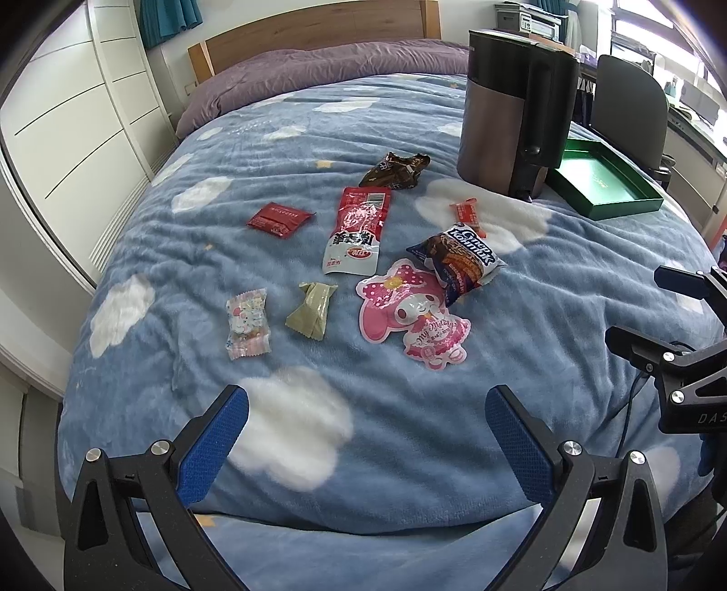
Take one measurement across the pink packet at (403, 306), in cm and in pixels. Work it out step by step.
Actual span: about 11.4 cm
Endpoints: (357, 286), (467, 335)
Span in the image = sqrt((467 - 357)^2 + (335 - 286)^2) = 120 px
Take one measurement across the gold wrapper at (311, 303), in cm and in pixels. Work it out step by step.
Actual span: about 5.0 cm
Endpoints: (303, 334), (317, 283)
Span in the image = sqrt((317 - 303)^2 + (334 - 283)^2) = 53 px
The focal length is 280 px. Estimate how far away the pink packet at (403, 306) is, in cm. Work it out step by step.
Depth = focal length * actual span / span in the image = 280 * 11.4 / 120 = 26.6 cm
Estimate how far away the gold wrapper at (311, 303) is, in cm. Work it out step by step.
Depth = focal length * actual span / span in the image = 280 * 5.0 / 53 = 26.4 cm
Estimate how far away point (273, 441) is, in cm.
19.7
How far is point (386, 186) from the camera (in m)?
0.342
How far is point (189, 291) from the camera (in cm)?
30.2
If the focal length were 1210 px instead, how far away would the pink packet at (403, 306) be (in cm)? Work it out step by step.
Depth = focal length * actual span / span in the image = 1210 * 11.4 / 120 = 115.0 cm
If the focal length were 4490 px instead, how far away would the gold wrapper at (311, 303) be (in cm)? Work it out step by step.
Depth = focal length * actual span / span in the image = 4490 * 5.0 / 53 = 423.6 cm
